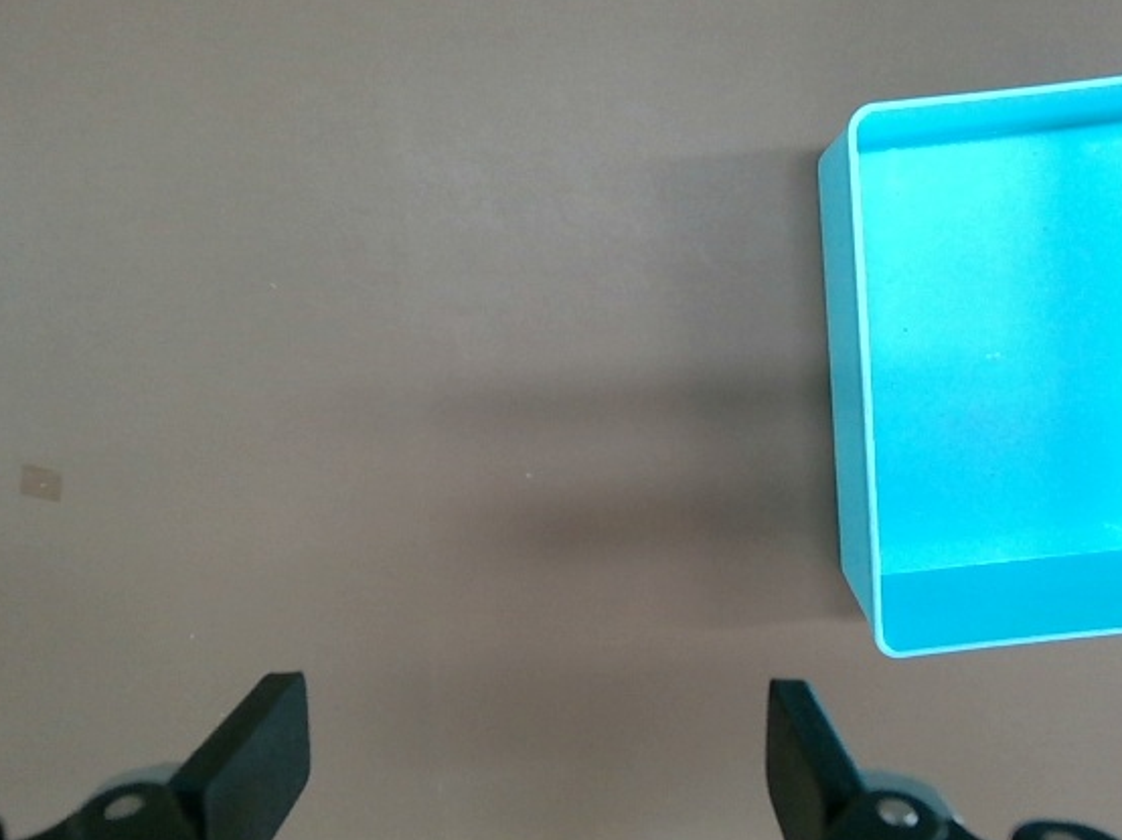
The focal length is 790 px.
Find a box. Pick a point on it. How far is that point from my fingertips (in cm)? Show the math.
Where the fingertips would meet: at (544, 699), depth ≈ 16.4 cm
Box: at (1037, 383), depth ≈ 54.1 cm
Ahead = object depth − fingertip depth = 54.1 − 16.4 = 37.7 cm
Right of the fingertips ≈ 31.8 cm
Down from the fingertips ≈ -8.1 cm
Total distance = √(ahead² + right² + down²) = √(37.7² + 31.8² + (-8.1)²) = 50.0 cm
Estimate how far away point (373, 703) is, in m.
0.590
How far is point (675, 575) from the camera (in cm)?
57.0
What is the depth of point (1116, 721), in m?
0.587
